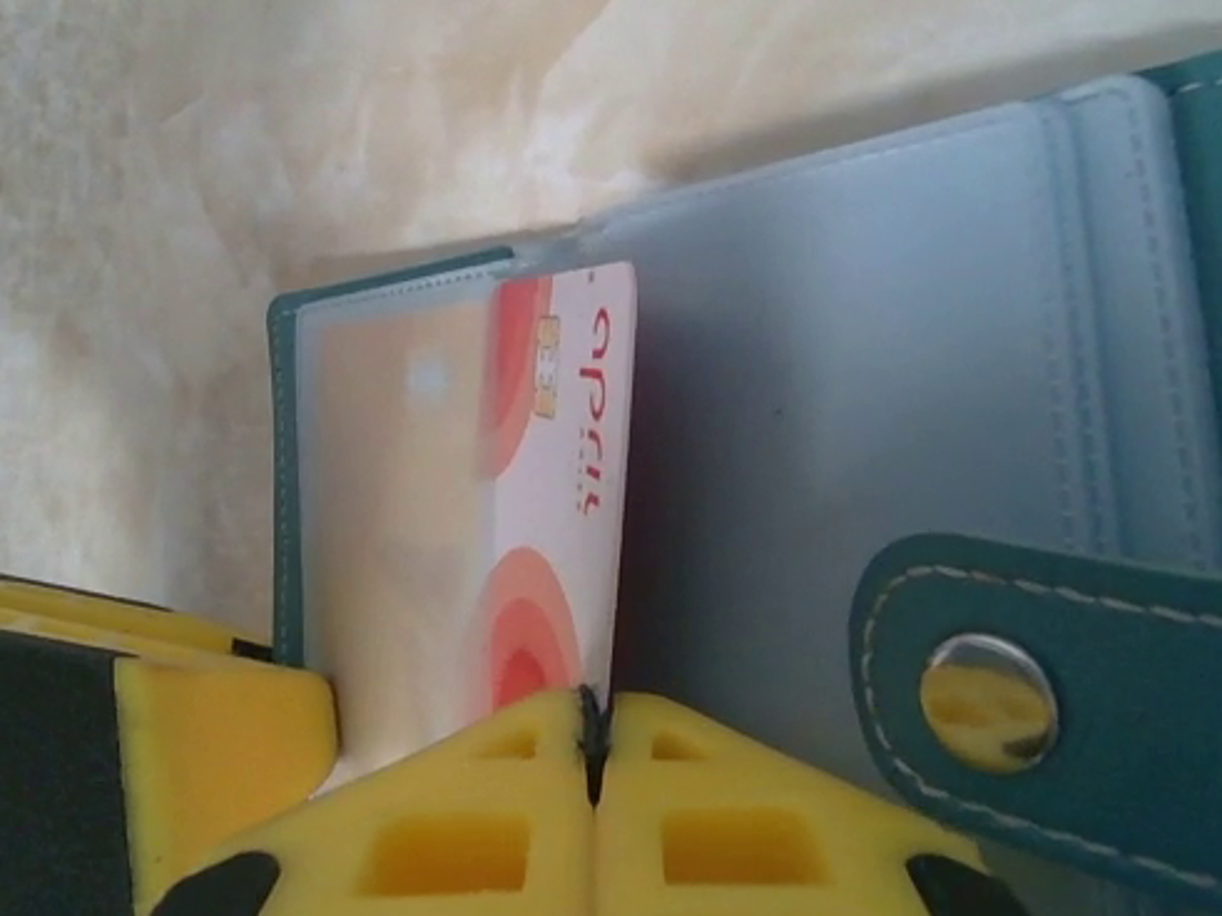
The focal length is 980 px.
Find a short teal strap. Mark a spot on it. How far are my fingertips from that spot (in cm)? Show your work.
Where the fingertips would meet: pixel (599, 749), depth ≈ 9.3 cm
Short teal strap: pixel (1215, 777), depth ≈ 6.4 cm
Ahead = object depth - fingertip depth = 6.4 - 9.3 = -2.9 cm
Right of the fingertips ≈ 4.1 cm
Down from the fingertips ≈ -0.9 cm
Straight-line distance = √(ahead² + right² + down²) = √((-2.9)² + 4.1² + (-0.9)²) = 5.1 cm
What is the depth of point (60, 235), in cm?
28.5
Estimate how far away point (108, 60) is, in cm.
26.5
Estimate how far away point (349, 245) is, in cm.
17.6
